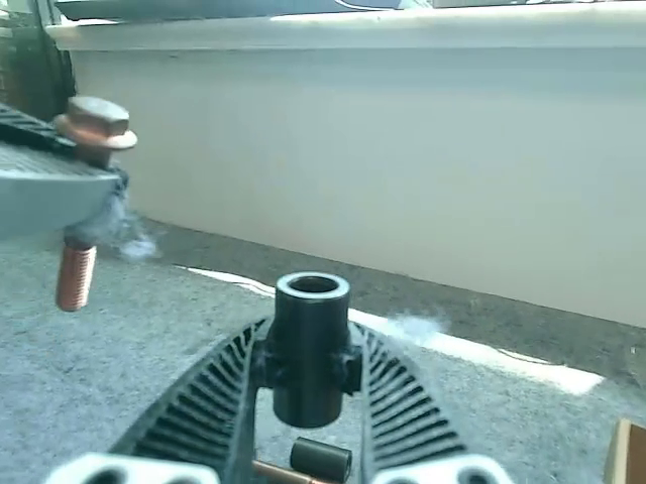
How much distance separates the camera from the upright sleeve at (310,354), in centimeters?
10.2
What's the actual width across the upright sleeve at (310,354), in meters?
0.023
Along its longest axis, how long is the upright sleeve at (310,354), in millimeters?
37
